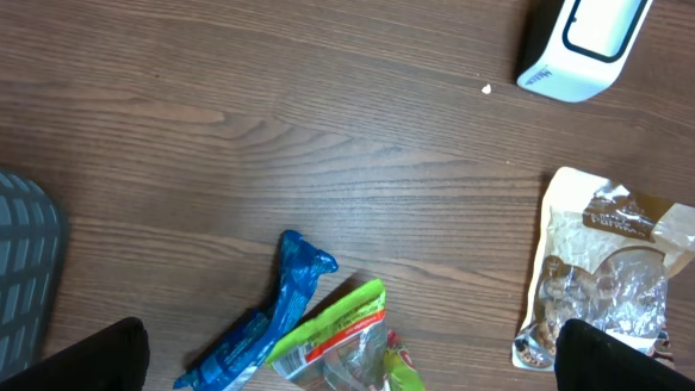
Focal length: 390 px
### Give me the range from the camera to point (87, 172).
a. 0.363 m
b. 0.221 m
a

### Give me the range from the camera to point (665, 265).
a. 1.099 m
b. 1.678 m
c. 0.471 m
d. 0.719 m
c

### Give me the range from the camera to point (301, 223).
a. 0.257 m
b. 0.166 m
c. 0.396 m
c

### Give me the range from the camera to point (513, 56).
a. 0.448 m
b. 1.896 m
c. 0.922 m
a

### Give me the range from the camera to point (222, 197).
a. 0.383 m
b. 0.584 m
a

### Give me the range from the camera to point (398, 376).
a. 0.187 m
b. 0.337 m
b

